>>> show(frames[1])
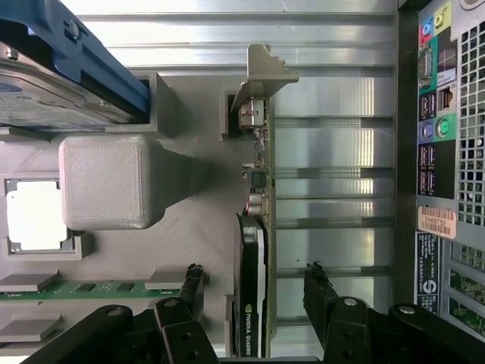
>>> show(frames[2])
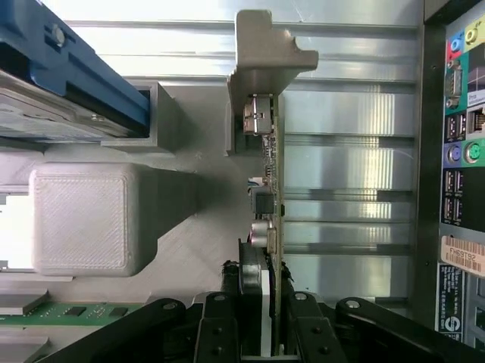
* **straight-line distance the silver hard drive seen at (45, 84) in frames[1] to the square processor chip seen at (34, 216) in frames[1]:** 13.9 centimeters
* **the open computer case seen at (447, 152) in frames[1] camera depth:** 18.6 centimeters
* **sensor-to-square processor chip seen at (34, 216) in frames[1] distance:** 21.1 centimeters
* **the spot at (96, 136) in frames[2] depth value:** 17.0 centimeters
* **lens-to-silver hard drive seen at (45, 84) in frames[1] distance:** 11.0 centimeters
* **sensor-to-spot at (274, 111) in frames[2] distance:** 12.5 centimeters
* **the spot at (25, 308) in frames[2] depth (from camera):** 19.0 centimeters
